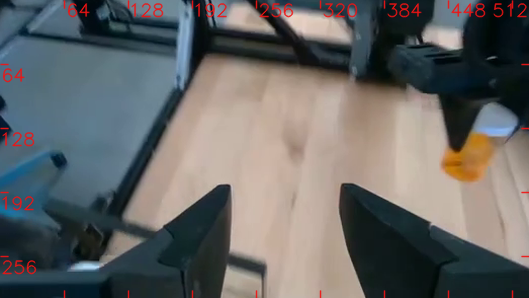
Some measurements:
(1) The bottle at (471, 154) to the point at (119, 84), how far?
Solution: 1.84m
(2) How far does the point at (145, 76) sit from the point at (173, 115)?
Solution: 1.40m
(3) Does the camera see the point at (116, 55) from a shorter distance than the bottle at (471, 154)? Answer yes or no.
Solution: no
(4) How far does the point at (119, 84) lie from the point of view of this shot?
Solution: 1.80m
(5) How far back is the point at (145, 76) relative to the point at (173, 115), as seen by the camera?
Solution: 1.25m
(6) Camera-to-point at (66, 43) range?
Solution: 2.04m
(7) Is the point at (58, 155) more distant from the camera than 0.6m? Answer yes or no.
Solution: yes
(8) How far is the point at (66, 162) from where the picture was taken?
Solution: 1.50m
